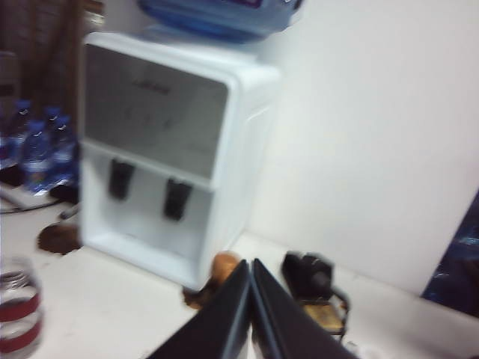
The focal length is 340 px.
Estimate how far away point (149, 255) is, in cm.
63.7
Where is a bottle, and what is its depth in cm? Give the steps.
Position in the image: (35, 158)
Edges: (35, 120), (35, 192)
Span in pixels = 192 − 120 = 72 px
Real span ≈ 16.3 cm
Distance = focal length × real span ÷ span in pixels = 340 × 16.3 ÷ 72 = 77.0 cm
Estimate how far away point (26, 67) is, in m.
2.286
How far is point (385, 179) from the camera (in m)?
0.678
